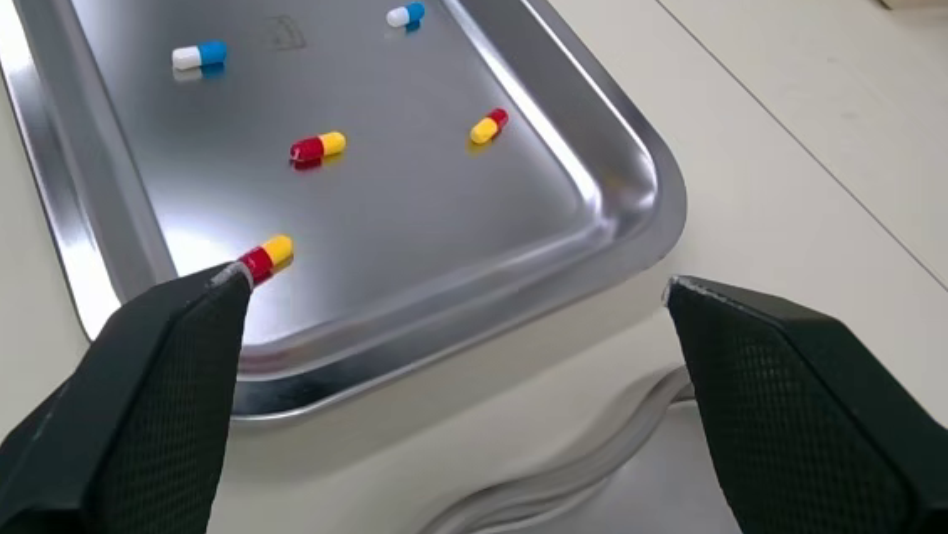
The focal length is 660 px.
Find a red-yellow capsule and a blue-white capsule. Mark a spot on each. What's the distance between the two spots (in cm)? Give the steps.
Red-yellow capsule: pixel (495, 121), depth: about 26.0 cm
Blue-white capsule: pixel (207, 54), depth: about 24.4 cm
Gap in the image plane: about 11.2 cm
Depth gap = 26.0 - 24.4 = 1.6 cm
Straight-line distance = sqrt(gap in the image plane^2 + depth gap^2) = sqrt(11.2^2 + 1.6^2) = 11.3 cm
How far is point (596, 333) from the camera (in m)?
0.225
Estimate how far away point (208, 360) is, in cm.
8.3
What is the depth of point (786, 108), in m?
0.320
